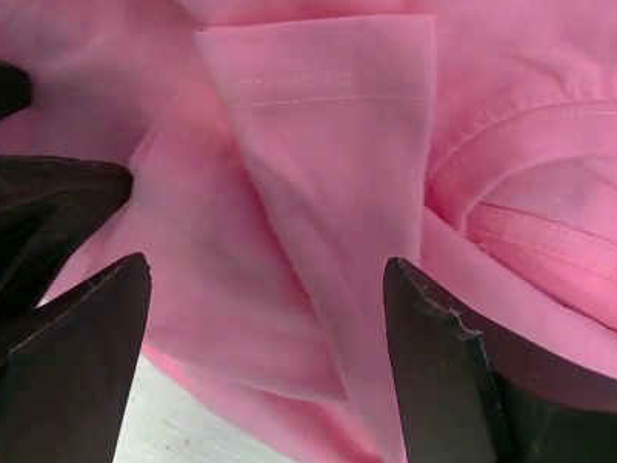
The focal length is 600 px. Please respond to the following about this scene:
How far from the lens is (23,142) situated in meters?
0.200

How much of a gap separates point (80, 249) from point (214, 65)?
7.7 centimetres

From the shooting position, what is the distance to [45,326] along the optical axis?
0.096 metres

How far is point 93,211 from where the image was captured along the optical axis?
16.4 centimetres

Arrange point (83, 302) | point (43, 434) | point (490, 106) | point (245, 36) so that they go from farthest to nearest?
1. point (490, 106)
2. point (245, 36)
3. point (83, 302)
4. point (43, 434)

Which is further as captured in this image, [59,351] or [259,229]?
[259,229]

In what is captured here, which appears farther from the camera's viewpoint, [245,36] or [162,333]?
[162,333]

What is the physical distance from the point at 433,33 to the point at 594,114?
0.180 ft

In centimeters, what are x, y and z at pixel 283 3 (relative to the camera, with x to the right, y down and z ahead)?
(-0.6, -5.9, 15.2)

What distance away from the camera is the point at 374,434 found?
177mm

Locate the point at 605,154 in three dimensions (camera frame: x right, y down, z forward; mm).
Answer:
(85, -22, 173)

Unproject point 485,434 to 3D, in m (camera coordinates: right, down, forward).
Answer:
(0.023, 0.026, 0.079)

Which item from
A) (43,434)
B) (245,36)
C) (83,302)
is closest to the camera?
(43,434)

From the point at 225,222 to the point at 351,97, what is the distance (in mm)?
53

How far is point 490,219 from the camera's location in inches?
7.39

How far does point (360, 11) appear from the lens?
0.154 m

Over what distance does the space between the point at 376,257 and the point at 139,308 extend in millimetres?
63

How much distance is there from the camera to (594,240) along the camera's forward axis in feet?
0.605

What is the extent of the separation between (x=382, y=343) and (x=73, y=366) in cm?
9.1

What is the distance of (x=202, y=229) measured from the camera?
18.0cm

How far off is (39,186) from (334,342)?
0.089 metres

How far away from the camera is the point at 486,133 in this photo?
6.90 inches

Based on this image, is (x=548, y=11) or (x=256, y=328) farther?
(x=256, y=328)
